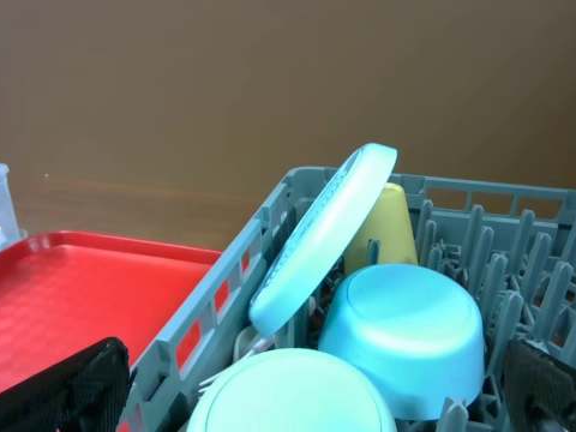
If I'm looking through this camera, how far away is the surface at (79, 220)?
Approx. 58.0 cm.
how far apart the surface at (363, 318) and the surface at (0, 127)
Approx. 77.8 cm.
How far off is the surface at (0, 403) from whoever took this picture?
Approx. 6.5 cm.
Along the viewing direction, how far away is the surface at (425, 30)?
Approx. 50.5 cm.
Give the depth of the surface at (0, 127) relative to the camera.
Approx. 73.0 cm.
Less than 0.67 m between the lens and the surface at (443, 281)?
Yes.
